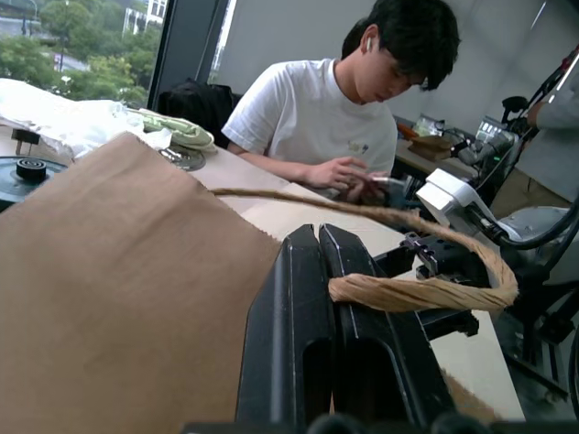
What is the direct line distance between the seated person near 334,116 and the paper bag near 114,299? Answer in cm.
87.6 centimeters

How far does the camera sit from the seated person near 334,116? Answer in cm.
92.1 centimeters

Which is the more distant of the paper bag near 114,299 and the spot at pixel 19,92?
the spot at pixel 19,92

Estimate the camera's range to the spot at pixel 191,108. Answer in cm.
90.0 centimeters

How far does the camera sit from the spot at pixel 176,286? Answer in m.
0.110 meters

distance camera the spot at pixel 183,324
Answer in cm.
10.6 centimeters

